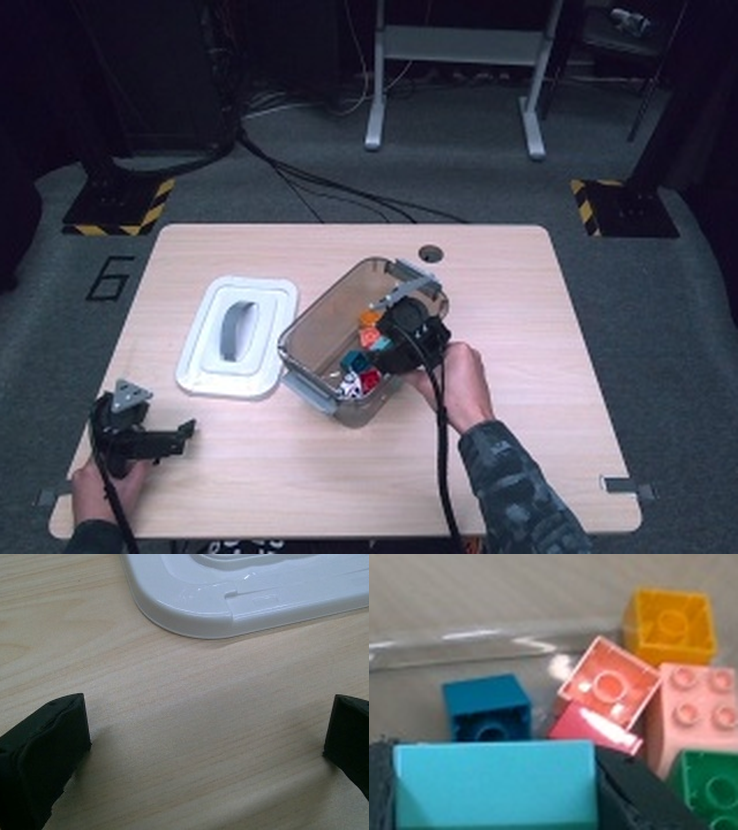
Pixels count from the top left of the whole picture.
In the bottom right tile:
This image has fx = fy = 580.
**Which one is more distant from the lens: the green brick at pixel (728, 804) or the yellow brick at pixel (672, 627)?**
the yellow brick

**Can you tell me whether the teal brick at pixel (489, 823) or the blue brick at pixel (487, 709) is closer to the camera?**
the teal brick

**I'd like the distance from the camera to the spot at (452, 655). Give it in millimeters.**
265 mm

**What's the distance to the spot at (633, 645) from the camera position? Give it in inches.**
10.4 in

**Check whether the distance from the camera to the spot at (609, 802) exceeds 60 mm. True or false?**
true

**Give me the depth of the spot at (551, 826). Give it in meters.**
0.088 m

